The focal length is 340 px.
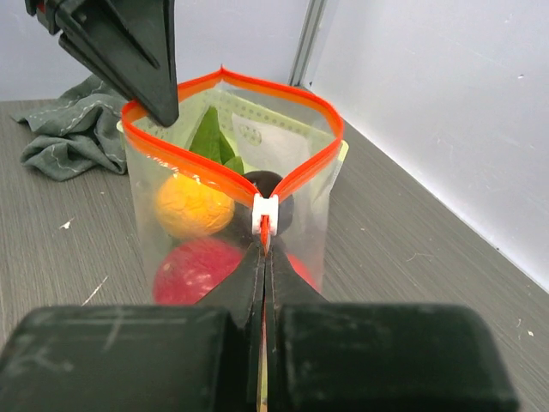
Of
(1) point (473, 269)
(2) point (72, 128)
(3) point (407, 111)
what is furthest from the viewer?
(3) point (407, 111)

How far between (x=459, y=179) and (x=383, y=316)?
688 millimetres

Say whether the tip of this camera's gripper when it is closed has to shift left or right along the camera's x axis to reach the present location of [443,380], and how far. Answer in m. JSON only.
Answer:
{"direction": "right", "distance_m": 0.018}

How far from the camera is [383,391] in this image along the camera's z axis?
1.16 inches

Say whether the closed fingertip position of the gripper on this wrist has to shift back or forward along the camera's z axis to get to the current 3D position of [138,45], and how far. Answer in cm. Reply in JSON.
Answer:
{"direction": "forward", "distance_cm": 4.1}

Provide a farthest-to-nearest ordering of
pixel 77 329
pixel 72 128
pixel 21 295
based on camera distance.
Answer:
pixel 72 128 > pixel 21 295 > pixel 77 329

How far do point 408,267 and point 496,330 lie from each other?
13.3cm

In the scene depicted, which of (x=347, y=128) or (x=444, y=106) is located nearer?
(x=444, y=106)

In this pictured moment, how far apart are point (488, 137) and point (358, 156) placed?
0.226 m

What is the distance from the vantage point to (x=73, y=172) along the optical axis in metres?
0.473

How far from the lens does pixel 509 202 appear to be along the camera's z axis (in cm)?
56.3

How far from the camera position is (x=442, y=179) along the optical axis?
2.143 feet

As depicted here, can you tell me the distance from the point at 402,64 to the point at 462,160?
0.747ft

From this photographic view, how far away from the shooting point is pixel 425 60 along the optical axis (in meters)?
0.631

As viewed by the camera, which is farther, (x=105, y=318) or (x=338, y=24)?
(x=338, y=24)

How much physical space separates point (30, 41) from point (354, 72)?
2.106 ft

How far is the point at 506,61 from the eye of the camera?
52.6cm

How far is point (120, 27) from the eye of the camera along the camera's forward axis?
18.3 centimetres

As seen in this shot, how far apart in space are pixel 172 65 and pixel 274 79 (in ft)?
2.450

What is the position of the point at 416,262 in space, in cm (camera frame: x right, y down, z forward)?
(22.0, 7.9, 50.4)

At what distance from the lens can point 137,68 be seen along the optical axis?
0.638ft

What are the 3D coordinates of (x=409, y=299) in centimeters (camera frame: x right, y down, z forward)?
(18.8, 12.1, 45.0)

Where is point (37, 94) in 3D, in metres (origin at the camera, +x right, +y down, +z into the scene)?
(-0.444, -0.220, 0.637)

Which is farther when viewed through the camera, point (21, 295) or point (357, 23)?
point (357, 23)

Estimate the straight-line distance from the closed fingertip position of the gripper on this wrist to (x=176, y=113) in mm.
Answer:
120

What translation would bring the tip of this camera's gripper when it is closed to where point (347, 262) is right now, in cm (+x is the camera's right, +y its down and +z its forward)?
(11.2, 5.6, 32.6)

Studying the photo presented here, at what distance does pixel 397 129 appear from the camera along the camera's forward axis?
0.712 meters
